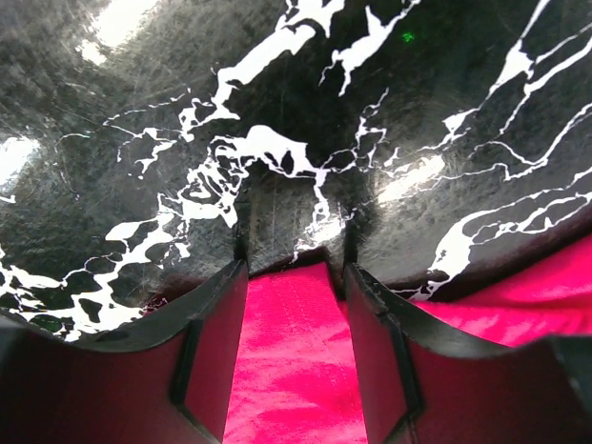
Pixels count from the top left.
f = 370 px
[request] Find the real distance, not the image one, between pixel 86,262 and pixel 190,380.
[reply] 95 millimetres
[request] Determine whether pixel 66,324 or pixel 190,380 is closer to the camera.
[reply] pixel 190,380
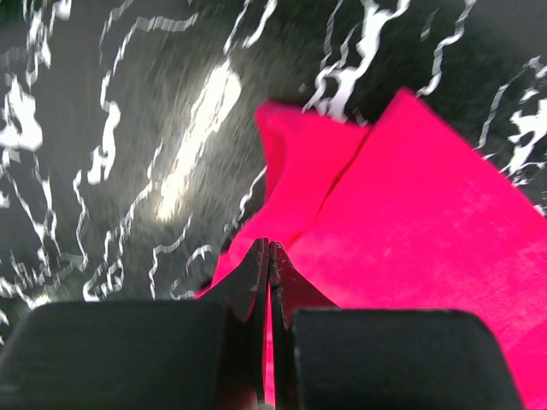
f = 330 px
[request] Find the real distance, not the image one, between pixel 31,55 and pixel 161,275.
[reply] 153 millimetres
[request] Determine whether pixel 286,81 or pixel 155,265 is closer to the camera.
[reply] pixel 286,81
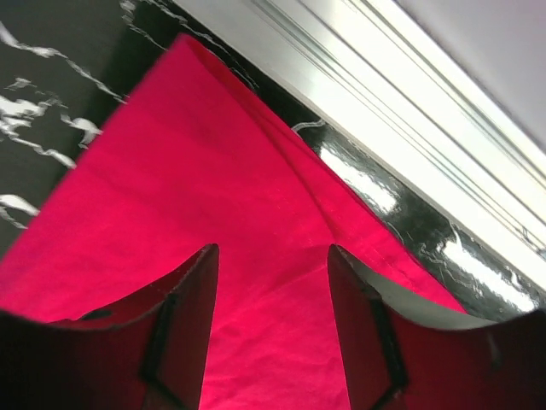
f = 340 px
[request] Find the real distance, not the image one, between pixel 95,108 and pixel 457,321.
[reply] 189 millimetres
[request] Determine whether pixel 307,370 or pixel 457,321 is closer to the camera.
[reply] pixel 457,321
